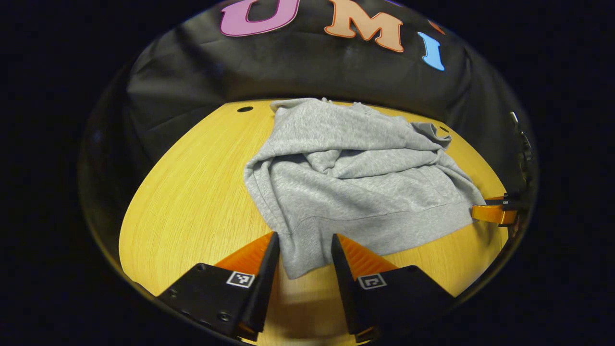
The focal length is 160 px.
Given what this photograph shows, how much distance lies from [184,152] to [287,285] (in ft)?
1.12

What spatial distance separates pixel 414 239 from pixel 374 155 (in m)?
0.16

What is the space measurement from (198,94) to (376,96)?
2.287ft

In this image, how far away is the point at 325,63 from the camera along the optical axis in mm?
386

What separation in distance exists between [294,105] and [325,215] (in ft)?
0.83

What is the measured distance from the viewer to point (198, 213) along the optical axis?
15.9cm

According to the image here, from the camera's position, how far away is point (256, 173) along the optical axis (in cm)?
19.5

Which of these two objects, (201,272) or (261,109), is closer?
(201,272)

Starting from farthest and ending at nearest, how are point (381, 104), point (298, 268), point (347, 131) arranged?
point (381, 104) → point (347, 131) → point (298, 268)

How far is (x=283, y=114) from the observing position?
276 mm

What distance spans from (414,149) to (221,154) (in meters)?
0.38

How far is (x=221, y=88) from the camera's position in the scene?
0.43m

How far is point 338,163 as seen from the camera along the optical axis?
236mm

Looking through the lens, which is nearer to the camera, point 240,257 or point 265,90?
point 240,257

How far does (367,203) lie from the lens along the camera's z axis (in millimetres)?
165

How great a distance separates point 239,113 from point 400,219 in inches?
19.10

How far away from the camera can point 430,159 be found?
24.6 cm

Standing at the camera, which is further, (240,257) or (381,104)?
(381,104)

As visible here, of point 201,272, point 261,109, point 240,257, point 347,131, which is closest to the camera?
point 201,272

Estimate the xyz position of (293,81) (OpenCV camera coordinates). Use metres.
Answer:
(-0.050, -0.383, 0.448)

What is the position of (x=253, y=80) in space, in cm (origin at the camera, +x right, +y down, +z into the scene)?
(-19.7, -39.8, 42.7)

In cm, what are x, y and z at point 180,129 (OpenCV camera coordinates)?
(-50.8, -21.3, 43.0)

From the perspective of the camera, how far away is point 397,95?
18.24 inches
